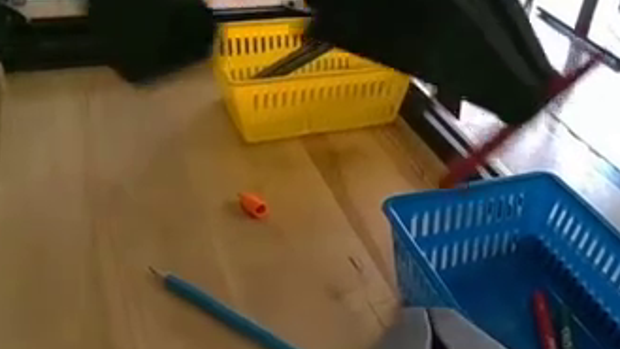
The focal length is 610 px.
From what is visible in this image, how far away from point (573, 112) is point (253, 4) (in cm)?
203.7

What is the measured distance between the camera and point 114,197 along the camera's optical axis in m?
0.413

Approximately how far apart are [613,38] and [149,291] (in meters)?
3.254

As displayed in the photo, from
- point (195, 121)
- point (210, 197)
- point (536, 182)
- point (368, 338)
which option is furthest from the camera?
point (195, 121)

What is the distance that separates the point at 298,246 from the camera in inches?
14.80

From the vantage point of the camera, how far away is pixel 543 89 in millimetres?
163

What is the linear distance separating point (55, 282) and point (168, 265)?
0.060m

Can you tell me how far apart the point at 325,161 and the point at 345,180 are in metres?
0.028

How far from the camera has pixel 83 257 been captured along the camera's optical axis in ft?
1.192

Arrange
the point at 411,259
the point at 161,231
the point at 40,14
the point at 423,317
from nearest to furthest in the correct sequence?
the point at 423,317
the point at 411,259
the point at 161,231
the point at 40,14

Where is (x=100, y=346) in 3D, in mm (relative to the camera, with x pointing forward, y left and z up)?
(309, 103, -86)

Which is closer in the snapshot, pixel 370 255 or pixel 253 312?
pixel 253 312

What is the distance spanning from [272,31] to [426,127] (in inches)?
6.28

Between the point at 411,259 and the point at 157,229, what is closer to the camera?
the point at 411,259

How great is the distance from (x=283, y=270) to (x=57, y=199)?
15.9 cm

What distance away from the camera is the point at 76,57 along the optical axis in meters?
0.568

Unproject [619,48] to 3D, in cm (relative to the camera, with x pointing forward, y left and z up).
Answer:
(292.5, -152.7, 62.6)

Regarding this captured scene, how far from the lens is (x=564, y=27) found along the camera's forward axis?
3.122m

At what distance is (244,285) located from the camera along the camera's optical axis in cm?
34.7

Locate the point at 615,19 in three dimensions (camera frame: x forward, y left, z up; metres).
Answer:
(3.259, -1.674, 0.849)

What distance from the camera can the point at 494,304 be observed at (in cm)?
33.3

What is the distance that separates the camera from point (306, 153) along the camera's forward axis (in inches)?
18.20

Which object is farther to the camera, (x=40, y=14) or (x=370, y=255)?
(x=40, y=14)
